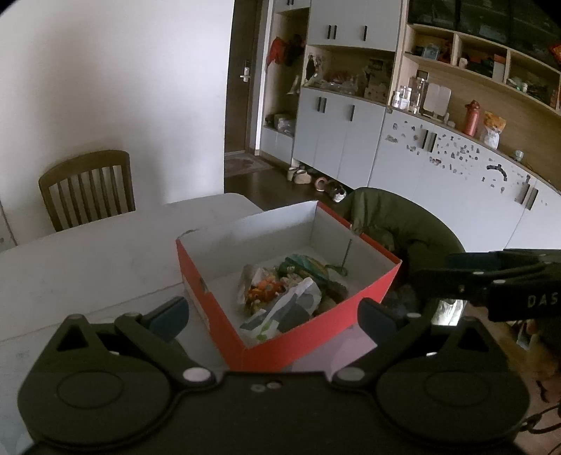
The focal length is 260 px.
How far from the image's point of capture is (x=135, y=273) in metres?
0.42

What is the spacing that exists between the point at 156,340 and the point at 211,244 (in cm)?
32.5

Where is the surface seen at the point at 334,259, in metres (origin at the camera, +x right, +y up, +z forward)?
(0.099, -0.043, 0.474)

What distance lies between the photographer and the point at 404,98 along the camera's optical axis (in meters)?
1.58

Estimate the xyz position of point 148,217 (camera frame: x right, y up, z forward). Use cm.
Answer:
(-31.9, 4.4, 56.7)

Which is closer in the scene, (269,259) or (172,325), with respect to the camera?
(172,325)

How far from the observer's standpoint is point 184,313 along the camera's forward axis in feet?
0.39

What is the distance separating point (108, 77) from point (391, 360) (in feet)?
4.03

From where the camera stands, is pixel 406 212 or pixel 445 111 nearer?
pixel 406 212

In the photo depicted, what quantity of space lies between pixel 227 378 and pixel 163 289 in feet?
1.33

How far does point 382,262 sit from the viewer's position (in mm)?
389

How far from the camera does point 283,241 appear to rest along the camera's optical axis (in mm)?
479

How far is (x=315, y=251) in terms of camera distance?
1.664 ft

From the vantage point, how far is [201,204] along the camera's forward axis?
67.3cm

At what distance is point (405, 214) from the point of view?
69.5 cm

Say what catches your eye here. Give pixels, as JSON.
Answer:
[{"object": "red box", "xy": [308, 330]}]

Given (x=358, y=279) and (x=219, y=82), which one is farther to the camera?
(x=219, y=82)

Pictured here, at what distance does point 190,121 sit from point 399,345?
122.8 cm
